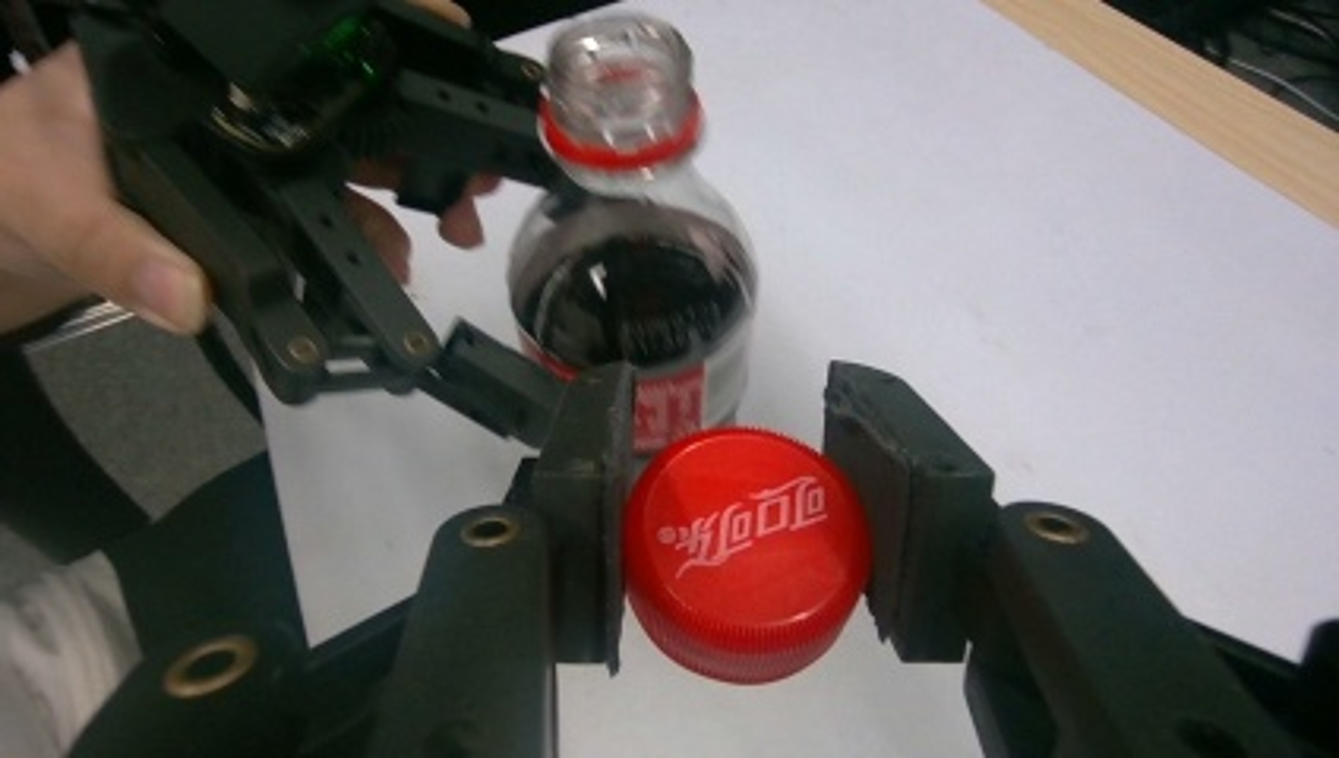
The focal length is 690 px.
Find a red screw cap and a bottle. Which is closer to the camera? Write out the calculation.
Red screw cap: at (743, 554), depth ≈ 8.1 cm
Bottle: at (633, 270), depth ≈ 14.7 cm
Comparison: 8.1 < 14.7
Closer to the camera: red screw cap
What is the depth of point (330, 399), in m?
0.320
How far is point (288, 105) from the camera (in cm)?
15.1
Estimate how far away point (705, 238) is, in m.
0.152
